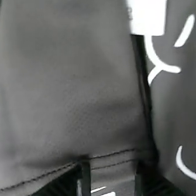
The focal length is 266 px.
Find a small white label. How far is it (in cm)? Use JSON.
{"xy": [146, 11], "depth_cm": 10.0}
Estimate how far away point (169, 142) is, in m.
0.12
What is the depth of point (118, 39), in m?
0.11
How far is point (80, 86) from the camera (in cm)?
11.4
